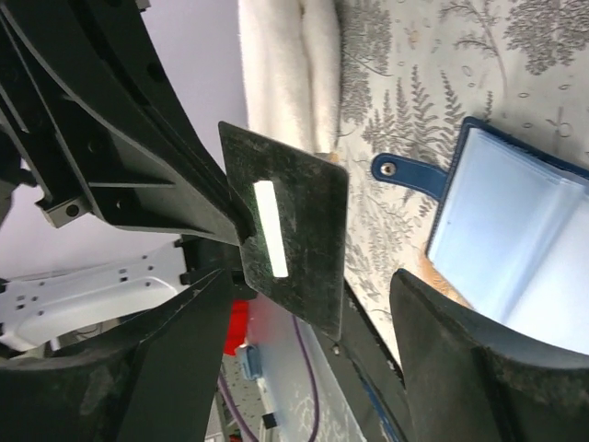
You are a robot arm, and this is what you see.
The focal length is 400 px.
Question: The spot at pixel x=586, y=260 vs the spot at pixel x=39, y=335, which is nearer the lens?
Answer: the spot at pixel x=586, y=260

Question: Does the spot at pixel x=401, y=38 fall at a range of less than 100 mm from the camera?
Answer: no

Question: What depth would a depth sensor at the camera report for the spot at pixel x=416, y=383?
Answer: about 109 mm

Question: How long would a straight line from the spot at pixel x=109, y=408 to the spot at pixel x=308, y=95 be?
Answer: about 356 mm

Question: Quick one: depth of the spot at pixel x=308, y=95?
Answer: about 382 mm

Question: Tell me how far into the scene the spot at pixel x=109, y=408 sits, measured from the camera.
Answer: about 62 mm

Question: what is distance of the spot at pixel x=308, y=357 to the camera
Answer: about 570 mm

